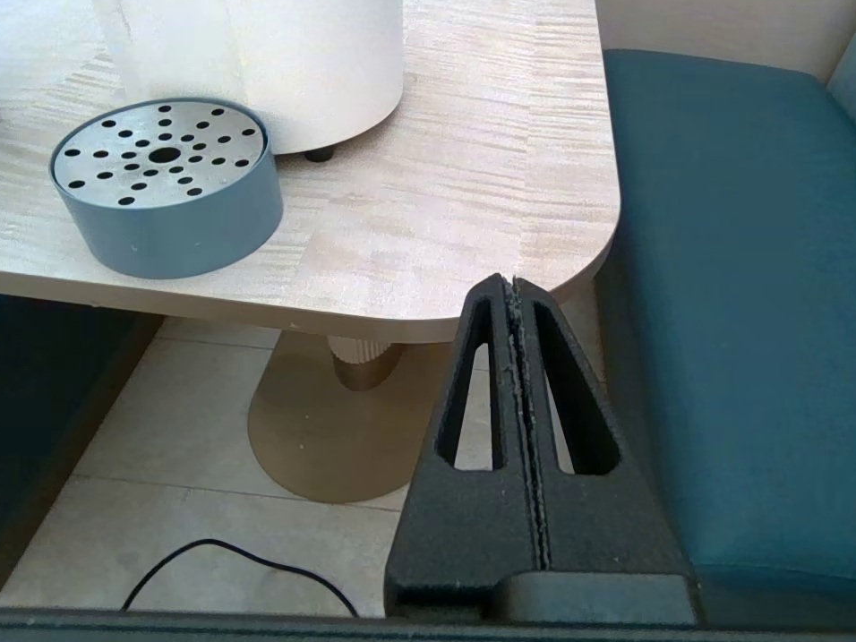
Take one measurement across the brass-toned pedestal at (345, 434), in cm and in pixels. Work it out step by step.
Real span: about 26.9 cm
Opposite edges: (340, 503), (351, 363)
Apparent span = sqrt((351 - 340)^2 + (503 - 363)^2) = 140 px
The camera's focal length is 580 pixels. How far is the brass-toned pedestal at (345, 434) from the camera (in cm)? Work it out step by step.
Depth = focal length * real span / apparent span = 580 * 26.9 / 140 = 111.4 cm
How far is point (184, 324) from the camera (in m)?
1.265
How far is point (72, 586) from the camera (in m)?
0.902
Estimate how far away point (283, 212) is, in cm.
37.7
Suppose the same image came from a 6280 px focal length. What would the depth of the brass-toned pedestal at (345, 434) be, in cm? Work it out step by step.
Depth = focal length * real span / apparent span = 6280 * 26.9 / 140 = 1206.7 cm
